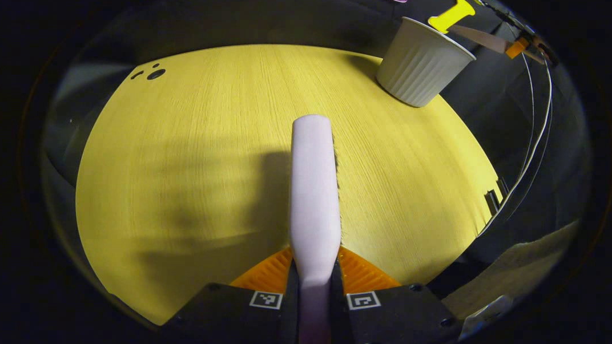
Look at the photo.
**Question:** How far is the ribbed off-white round bin located at (422, 64) from where the picture was taken? No need to be exact.
**Answer:** 26 cm

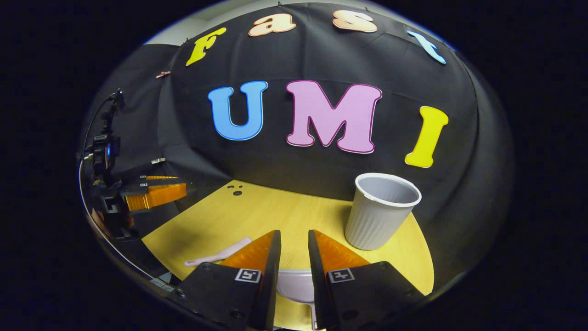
**Question:** How far is the bin located at (381, 209) from where the picture was taken? No need to be exact.
**Answer:** 32 cm

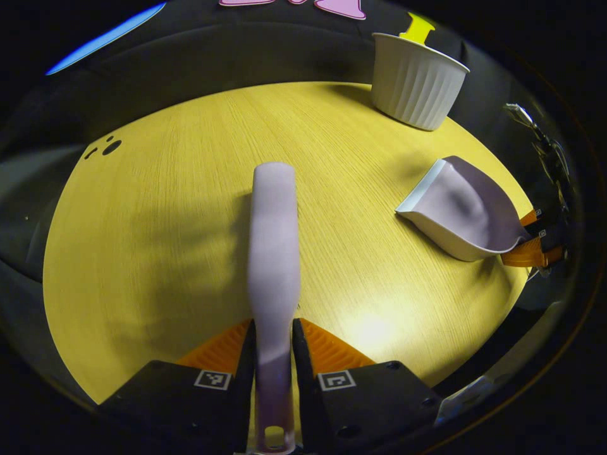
**Question:** How far is point (233, 321) from where the picture was taken? No need to be exact.
**Answer:** 16 cm

